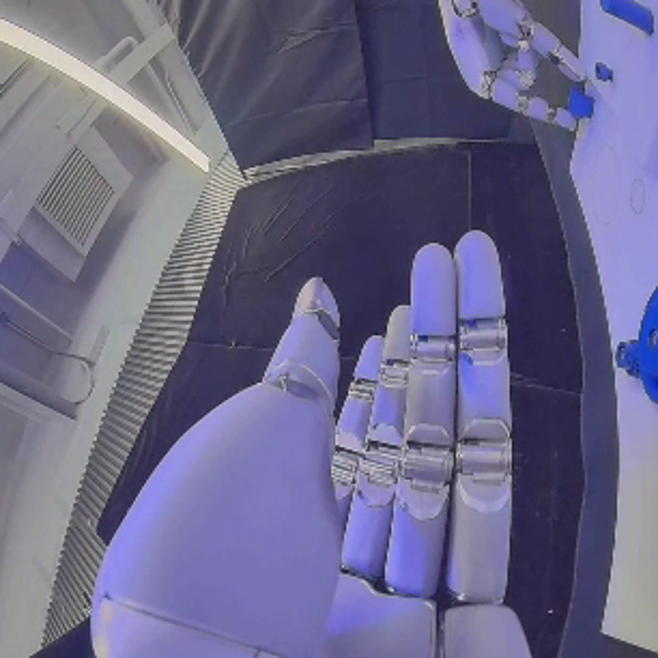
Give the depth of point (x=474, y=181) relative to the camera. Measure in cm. Around 96.8 cm.
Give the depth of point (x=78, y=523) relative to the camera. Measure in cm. Around 91.2 cm.
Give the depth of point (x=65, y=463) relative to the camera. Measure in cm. Around 112.5 cm.
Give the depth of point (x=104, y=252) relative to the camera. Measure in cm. Around 183.3 cm.
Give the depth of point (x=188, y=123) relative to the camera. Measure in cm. Around 227.0 cm.
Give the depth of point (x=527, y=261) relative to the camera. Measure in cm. Around 76.7 cm.
